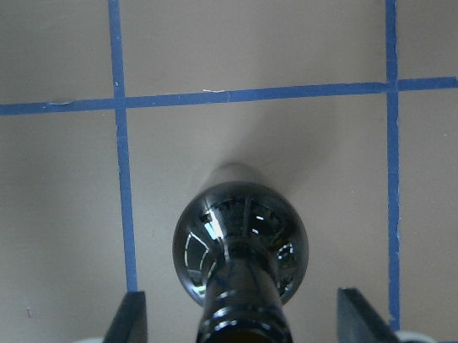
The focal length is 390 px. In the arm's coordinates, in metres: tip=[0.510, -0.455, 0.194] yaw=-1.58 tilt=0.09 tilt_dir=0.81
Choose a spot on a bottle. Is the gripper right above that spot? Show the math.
Bottle: at (241, 250)
Going straight down, the gripper lands at: (240, 304)
Error right in the picture: about 0.001 m
Error up in the picture: about 0.018 m
Picture right, in the arm's axes = (cos(yaw), sin(yaw)) = (cos(-1.58), sin(-1.58)) = (-0.009, -1.000)
Picture up, in the arm's axes = (-sin(yaw), cos(yaw)) = (1.000, -0.009)
Move = error right * picture right + error up * picture up = 0.001 * (-0.009, -1.000) + 0.018 * (1.000, -0.009) = (0.018, -0.001) m
New position = tip + move = (0.510, -0.455) + (0.018, -0.001) = (0.528, -0.456) m
Distance to move = sqrt(0.018^2 + (-0.001)^2) = 0.018 m
Lined up (within 0.02 m)? 0.018 < 0.02, so yes
